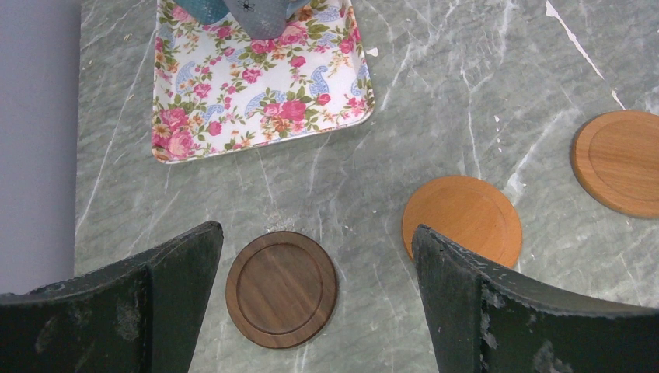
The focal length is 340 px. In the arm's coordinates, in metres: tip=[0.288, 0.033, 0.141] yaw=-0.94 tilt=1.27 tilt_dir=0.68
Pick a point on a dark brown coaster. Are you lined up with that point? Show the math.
Dark brown coaster: pixel (282, 287)
Going straight down, the gripper lands at: (345, 270)
Offset right in the picture ≈ -0.050 m
Offset up in the picture ≈ -0.013 m
Picture right, in the arm's axes = (cos(yaw), sin(yaw)) = (cos(-0.94), sin(-0.94)) = (0.590, -0.808)
Picture up, in the arm's axes = (-sin(yaw), cos(yaw)) = (0.808, 0.590)
Move = offset right * picture right + offset up * picture up = -0.050 * (0.590, -0.808) + (-0.013) * (0.808, 0.590) = (-0.040, 0.033) m
Target = tip + move = (0.288, 0.033) + (-0.040, 0.033) = (0.248, 0.066) m
Distance to move = sqrt((-0.040)^2 + 0.033^2) = 0.052 m
Lined up (within 0.02 m)? 0.052 >= 0.02, so no
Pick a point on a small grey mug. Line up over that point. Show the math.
Small grey mug: pixel (262, 15)
Going straight down, the gripper lands at: (345, 270)
Offset right in the picture ≈ -0.073 m
Offset up in the picture ≈ 0.235 m
Picture right, in the arm's axes = (cos(yaw), sin(yaw)) = (cos(-0.94), sin(-0.94)) = (0.590, -0.808)
Picture up, in the arm's axes = (-sin(yaw), cos(yaw)) = (0.808, 0.590)
Move = offset right * picture right + offset up * picture up = -0.073 * (0.590, -0.808) + 0.235 * (0.808, 0.590) = (0.147, 0.198) m
Target = tip + move = (0.288, 0.033) + (0.147, 0.198) = (0.435, 0.231) m
Distance to move = sqrt(0.147^2 + 0.198^2) = 0.247 m
Already lined up (within 0.02 m)? 0.247 >= 0.02, so no
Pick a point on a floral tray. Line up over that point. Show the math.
Floral tray: pixel (248, 93)
Going straight down, the gripper lands at: (345, 270)
Offset right in the picture ≈ -0.095 m
Offset up in the picture ≈ 0.175 m
Picture right, in the arm's axes = (cos(yaw), sin(yaw)) = (cos(-0.94), sin(-0.94)) = (0.590, -0.808)
Picture up, in the arm's axes = (-sin(yaw), cos(yaw)) = (0.808, 0.590)
Move = offset right * picture right + offset up * picture up = -0.095 * (0.590, -0.808) + 0.175 * (0.808, 0.590) = (0.085, 0.180) m
Target = tip + move = (0.288, 0.033) + (0.085, 0.180) = (0.373, 0.213) m
Distance to move = sqrt(0.085^2 + 0.180^2) = 0.199 m
Already lined up (within 0.02 m)? 0.199 >= 0.02, so no
